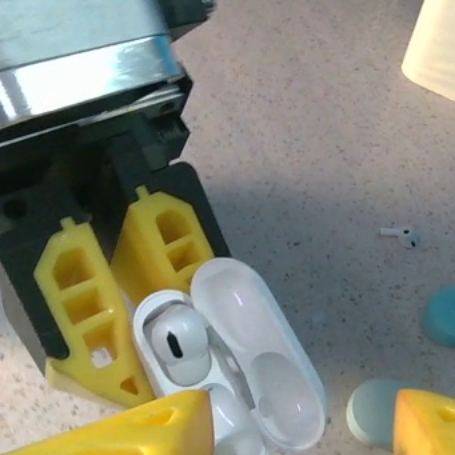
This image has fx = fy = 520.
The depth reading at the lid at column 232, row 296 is 15.7 centimetres.
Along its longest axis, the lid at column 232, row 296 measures 5.9 centimetres.
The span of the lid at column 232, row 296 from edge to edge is 1.8 centimetres.
